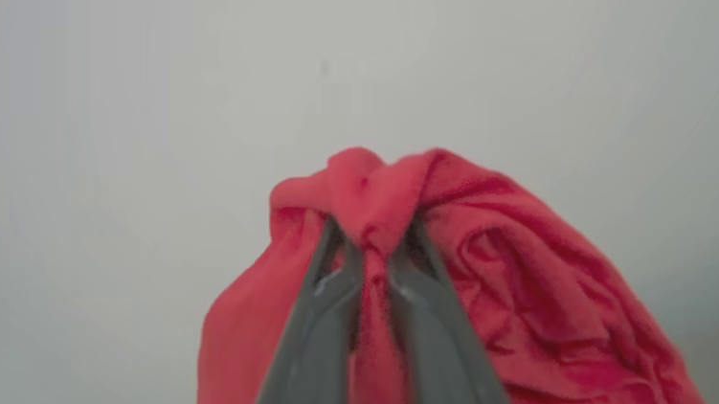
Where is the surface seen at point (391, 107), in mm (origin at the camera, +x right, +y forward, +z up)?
(31, 449, 91)

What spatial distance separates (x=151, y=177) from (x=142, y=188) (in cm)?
1.6

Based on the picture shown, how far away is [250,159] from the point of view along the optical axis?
1.564 feet

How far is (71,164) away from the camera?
47.5 centimetres

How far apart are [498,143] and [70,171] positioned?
431mm

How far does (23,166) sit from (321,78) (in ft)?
1.035

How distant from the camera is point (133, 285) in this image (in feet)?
1.753

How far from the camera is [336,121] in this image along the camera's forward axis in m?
0.457

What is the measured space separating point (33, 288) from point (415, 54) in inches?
19.07

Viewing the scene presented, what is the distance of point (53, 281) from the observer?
20.87 inches

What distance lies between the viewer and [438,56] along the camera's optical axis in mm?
424

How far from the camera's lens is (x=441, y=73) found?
432 millimetres

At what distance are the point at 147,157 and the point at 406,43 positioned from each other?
0.919ft

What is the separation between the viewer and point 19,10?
0.405 metres

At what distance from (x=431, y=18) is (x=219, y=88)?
21.1 cm

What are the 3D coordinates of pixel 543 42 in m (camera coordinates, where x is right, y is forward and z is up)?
(0.170, 0.413, 0.146)

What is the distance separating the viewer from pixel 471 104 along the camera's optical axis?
44.3cm

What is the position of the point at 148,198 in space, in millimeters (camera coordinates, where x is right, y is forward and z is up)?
(-217, 493, 4)
